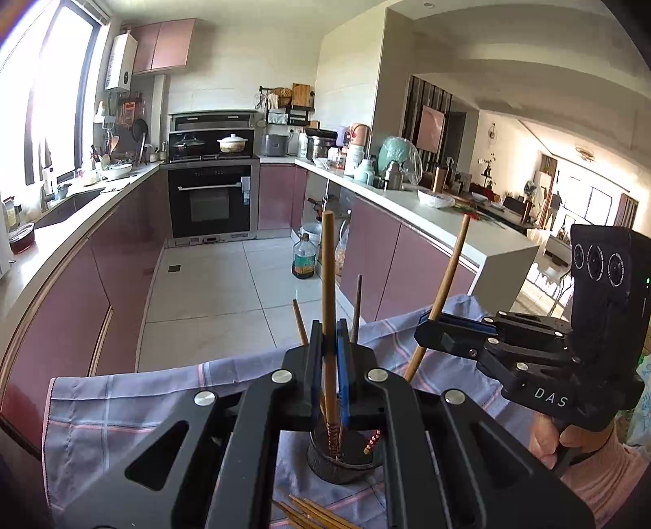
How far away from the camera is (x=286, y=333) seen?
1420mm

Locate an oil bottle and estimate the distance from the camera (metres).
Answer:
[304,260], 1.874 metres

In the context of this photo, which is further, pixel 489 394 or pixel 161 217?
pixel 161 217

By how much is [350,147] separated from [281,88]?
1.342 metres

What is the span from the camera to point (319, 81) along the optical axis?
7.392 ft

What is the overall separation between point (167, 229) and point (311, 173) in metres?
1.430

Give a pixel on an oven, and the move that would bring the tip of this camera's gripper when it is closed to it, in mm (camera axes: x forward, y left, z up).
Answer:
[214, 203], offset (1958, 1044, 578)

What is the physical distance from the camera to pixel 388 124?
1642 millimetres

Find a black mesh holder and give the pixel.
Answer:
(346, 464)

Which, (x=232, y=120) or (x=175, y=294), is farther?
(x=232, y=120)

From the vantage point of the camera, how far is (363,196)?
1283mm

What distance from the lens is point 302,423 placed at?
0.064 metres

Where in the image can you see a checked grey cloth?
[122,411]

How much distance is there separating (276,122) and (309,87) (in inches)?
22.68

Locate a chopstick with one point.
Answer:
(328,285)

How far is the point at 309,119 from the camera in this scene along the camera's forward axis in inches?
99.10

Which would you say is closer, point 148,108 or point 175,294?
point 175,294

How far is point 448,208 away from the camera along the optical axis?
3.849 feet

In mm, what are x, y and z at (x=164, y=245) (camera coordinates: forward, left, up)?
(2023, 1561, 165)

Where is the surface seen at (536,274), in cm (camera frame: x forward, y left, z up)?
(306.9, -344.2, -20.0)

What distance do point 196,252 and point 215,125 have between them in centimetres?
132.0

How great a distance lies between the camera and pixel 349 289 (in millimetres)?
1543
